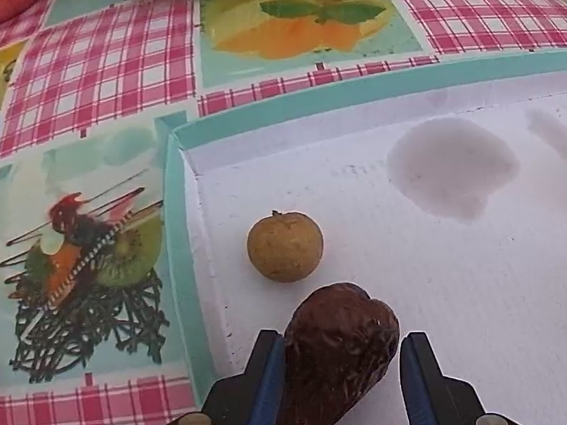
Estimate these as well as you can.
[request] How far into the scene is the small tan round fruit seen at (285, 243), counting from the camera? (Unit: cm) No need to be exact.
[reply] approximately 14 cm
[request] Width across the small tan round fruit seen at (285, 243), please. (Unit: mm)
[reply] approximately 26 mm
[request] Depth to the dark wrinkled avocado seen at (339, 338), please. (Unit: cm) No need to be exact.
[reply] approximately 12 cm
